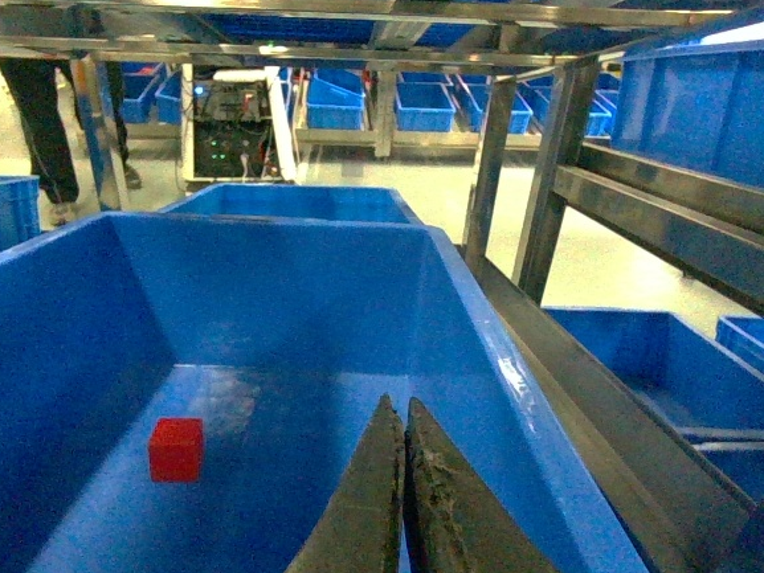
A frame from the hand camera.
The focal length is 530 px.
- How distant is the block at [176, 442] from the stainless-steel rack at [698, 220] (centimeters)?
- I'd say 52.5 centimeters.
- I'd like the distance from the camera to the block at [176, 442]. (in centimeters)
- About 40.1 centimeters from the camera.
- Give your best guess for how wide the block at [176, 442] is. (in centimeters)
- It's about 4.0 centimeters across.
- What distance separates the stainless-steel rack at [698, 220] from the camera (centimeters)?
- About 52.1 centimeters from the camera.
